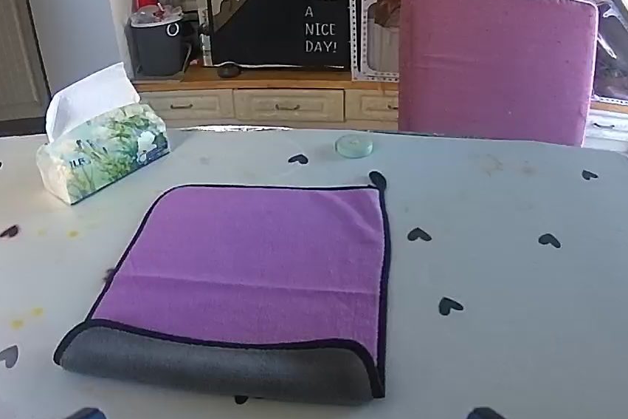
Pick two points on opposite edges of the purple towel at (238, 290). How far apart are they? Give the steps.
Actual size ~ 29.6 cm
Opposite edges: (107, 286), (383, 295)
Size in pixels = sqrt((383 - 107)**2 + (295 - 286)**2) = 276 px
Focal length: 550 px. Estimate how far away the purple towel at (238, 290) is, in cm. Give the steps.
Distance = focal length * actual size / size in pixels = 550 * 29.6 / 276 = 59.0 cm
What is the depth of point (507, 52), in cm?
180.9
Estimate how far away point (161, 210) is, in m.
0.684
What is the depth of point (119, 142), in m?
0.724
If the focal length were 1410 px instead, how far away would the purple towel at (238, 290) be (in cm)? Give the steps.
Distance = focal length * actual size / size in pixels = 1410 * 29.6 / 276 = 151.2 cm
